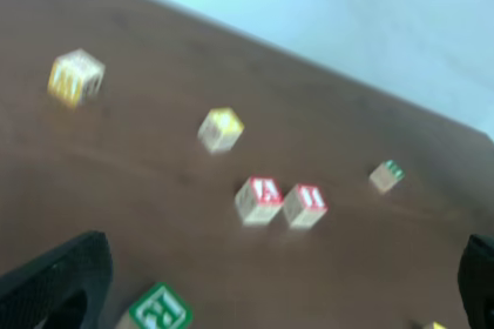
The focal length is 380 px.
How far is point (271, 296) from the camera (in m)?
0.307
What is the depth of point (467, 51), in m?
0.872
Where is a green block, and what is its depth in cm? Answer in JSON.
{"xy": [157, 309], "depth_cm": 22.2}
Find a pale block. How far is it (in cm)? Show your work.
Position in the image: (304, 201)
Endpoints: (294, 187), (313, 225)
Apparent size = sqrt((313 - 294)^2 + (225 - 187)^2) = 42 px
True size ≈ 4.4 cm
Distance from the camera = focal length * true size / apparent size = 380 * 4.4 / 42 = 39.8 cm
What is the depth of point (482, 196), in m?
0.711
